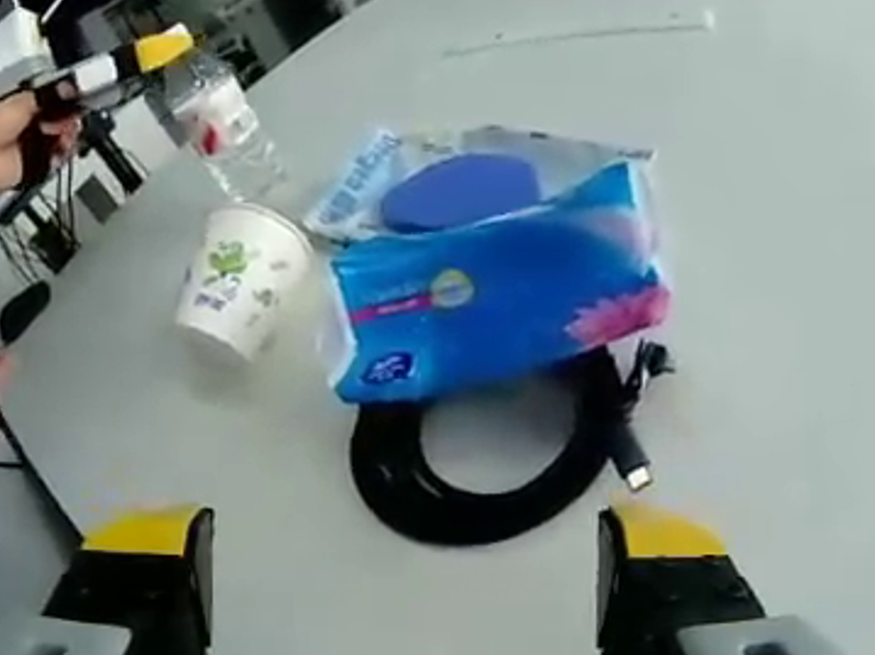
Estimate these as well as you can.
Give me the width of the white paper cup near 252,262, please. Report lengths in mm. 56 millimeters.
